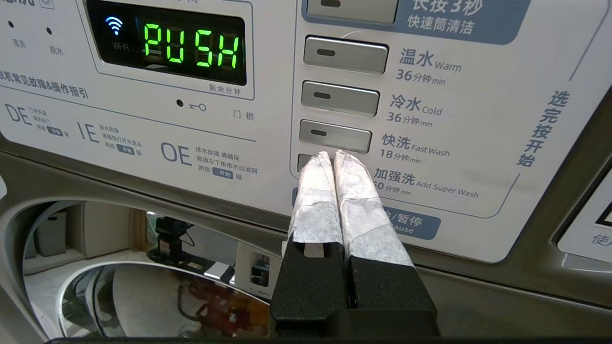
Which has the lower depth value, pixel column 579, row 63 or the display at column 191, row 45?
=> Pixel column 579, row 63, I think.
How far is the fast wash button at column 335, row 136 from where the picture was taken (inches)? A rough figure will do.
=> 5 in.
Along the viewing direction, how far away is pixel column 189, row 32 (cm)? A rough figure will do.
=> Somewhere near 12 cm.
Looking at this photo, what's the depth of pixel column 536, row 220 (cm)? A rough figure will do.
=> Somewhere near 12 cm.
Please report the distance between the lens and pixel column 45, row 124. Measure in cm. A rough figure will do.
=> Looks like 17 cm.
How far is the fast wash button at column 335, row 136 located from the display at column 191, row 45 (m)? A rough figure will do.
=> Somewhere around 0.07 m.
